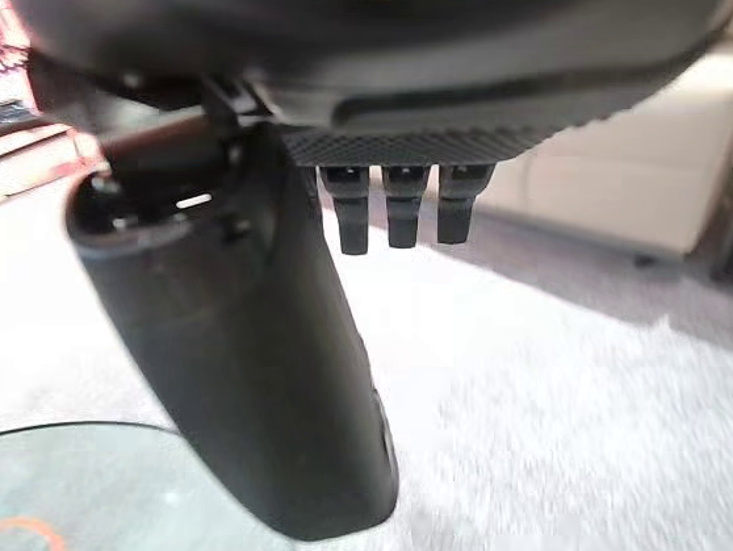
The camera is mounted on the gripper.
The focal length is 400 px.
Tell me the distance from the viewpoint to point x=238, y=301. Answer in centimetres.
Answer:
Approx. 6.6 cm
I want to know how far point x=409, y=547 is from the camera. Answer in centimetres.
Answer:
Approx. 49.6 cm
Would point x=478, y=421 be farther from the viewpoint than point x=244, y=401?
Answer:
Yep
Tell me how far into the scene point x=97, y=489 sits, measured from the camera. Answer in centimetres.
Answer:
Approx. 25.3 cm
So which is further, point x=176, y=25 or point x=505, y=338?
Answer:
Point x=505, y=338
